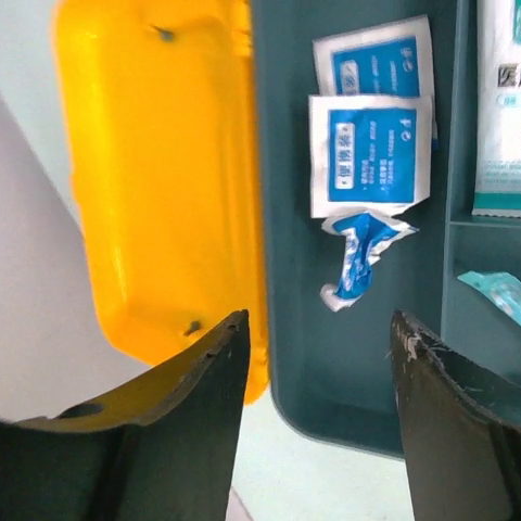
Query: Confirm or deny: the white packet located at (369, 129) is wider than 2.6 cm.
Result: Yes.
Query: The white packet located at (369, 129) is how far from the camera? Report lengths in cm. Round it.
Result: 19
